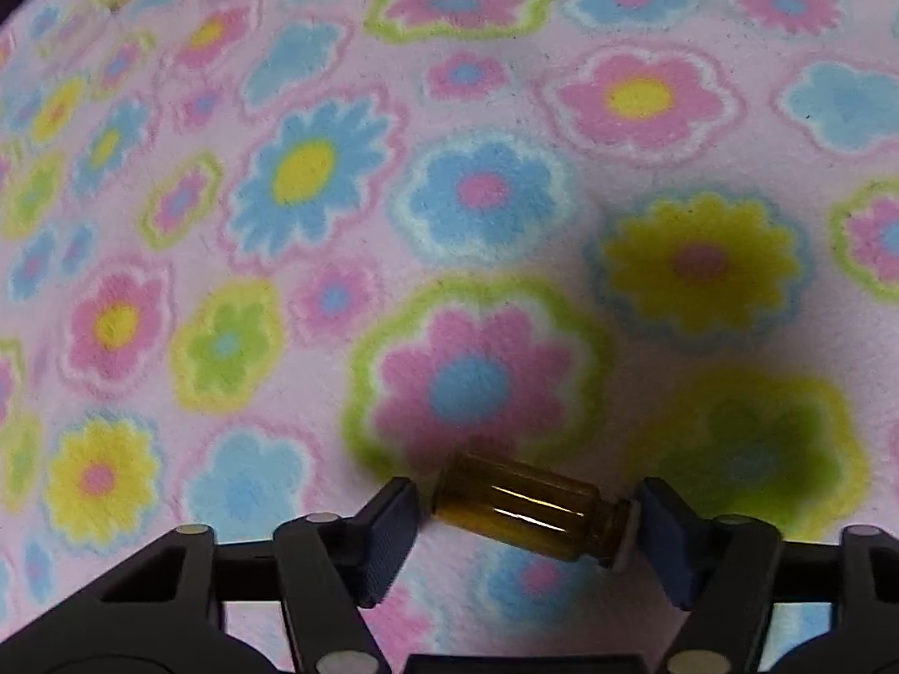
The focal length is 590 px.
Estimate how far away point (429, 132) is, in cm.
19.8
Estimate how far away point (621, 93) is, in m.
0.206
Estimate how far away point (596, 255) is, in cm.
18.5
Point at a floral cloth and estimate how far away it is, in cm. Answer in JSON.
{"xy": [602, 157], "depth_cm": 19.7}
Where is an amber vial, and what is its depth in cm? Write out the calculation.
Position in the image: (504, 500)
Endpoints: (525, 548), (548, 472)
Apparent size = sqrt((548 - 525)^2 + (548 - 472)^2) = 79 px
Physical size: about 2.0 cm
Distance from the camera = focal length * physical size / apparent size = 590 * 2.0 / 79 = 14.9 cm
